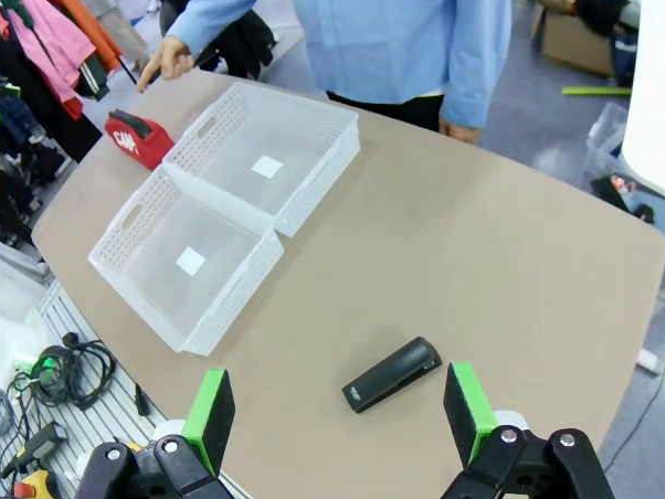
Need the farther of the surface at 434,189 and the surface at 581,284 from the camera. Farther: the surface at 434,189
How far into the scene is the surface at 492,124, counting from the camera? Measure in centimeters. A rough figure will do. 177 centimeters or so.
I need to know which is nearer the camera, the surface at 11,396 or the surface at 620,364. The surface at 620,364, by the look of it.
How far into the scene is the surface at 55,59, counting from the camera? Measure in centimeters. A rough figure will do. Depth: 136 centimeters.
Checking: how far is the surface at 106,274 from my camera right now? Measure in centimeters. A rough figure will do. Estimated at 58 centimeters.
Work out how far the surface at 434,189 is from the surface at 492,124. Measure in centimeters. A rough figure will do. About 144 centimeters, straight-line.
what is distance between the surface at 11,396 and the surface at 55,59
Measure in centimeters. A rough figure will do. approx 145 centimeters
